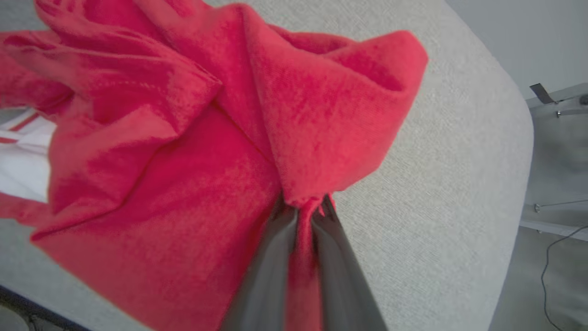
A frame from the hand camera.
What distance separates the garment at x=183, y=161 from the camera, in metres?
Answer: 0.107 metres
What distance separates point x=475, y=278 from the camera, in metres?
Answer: 0.242 metres
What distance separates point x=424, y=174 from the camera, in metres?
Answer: 0.222 metres
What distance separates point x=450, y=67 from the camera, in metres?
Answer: 0.257 metres
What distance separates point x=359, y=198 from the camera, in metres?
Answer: 0.194 metres
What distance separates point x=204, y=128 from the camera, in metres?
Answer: 0.110 metres
